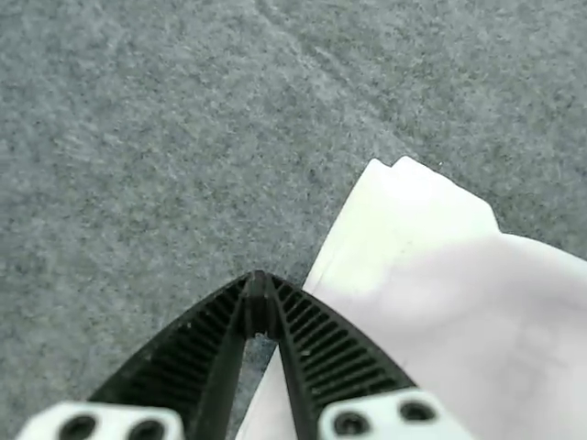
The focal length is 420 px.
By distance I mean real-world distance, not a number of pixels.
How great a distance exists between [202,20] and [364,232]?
0.099 metres

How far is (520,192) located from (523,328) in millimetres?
48

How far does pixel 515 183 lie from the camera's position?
15.0cm

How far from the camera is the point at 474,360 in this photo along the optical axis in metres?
0.133

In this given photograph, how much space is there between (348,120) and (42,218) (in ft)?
0.372

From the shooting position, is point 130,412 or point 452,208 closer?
point 130,412

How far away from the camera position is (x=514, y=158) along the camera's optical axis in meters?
0.151

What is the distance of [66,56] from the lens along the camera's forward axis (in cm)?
15.4

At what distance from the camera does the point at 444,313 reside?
5.29 inches

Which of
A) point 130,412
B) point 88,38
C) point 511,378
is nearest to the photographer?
point 130,412

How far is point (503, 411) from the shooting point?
0.427 feet

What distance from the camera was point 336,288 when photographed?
0.450 feet

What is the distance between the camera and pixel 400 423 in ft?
0.234

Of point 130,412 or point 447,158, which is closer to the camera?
point 130,412

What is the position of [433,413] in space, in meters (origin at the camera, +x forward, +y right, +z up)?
(0.074, 0.026, -0.035)

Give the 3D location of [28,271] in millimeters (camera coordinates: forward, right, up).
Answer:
(143, -87, -19)

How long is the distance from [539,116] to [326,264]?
0.097 meters

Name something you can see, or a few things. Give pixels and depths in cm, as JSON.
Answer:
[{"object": "white shirt", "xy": [432, 302], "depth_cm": 13.4}]
